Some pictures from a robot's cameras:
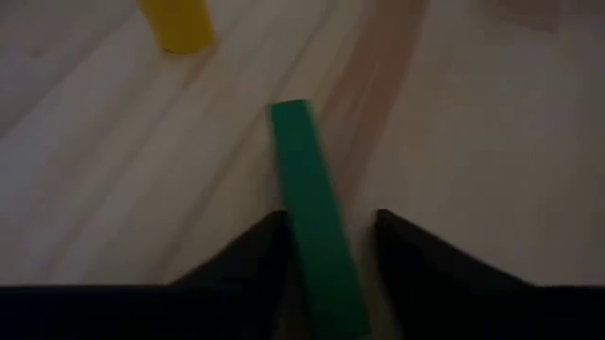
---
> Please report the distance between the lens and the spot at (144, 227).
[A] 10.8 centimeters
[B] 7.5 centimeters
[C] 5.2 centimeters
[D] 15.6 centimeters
[A] 10.8 centimeters
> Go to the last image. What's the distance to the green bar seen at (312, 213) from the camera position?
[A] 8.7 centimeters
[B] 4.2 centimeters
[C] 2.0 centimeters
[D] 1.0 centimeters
[A] 8.7 centimeters
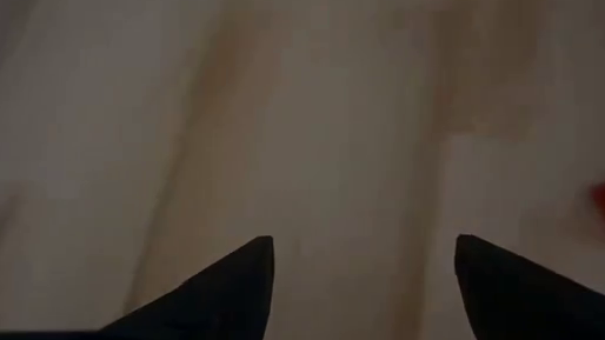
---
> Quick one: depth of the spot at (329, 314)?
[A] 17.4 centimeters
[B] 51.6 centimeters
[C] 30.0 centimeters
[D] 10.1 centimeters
[A] 17.4 centimeters
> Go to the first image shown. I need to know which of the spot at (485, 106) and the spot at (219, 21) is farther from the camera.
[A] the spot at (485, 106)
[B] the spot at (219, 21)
[B] the spot at (219, 21)
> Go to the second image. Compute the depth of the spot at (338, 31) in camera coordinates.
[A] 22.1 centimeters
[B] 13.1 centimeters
[A] 22.1 centimeters
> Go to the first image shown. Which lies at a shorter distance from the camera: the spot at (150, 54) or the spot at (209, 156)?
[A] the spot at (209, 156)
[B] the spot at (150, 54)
[A] the spot at (209, 156)
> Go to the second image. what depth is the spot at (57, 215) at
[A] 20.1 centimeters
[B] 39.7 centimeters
[A] 20.1 centimeters
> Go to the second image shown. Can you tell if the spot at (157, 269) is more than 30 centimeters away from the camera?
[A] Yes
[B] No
[B] No
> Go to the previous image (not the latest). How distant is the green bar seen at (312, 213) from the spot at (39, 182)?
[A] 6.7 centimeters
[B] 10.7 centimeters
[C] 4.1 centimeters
[B] 10.7 centimeters
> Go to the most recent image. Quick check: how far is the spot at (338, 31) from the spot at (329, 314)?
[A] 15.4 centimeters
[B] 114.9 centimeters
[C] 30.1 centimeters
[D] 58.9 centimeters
[A] 15.4 centimeters
